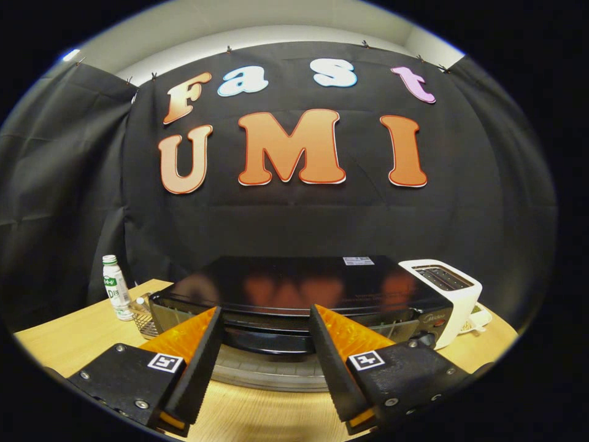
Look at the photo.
| distance camera to the black toaster oven seen at [295, 285] | 21.8 centimeters |
| sensor-to-green cap seen at [116, 294] distance | 28.8 centimeters |
| pixel [307, 303] depth | 17.6 centimeters |
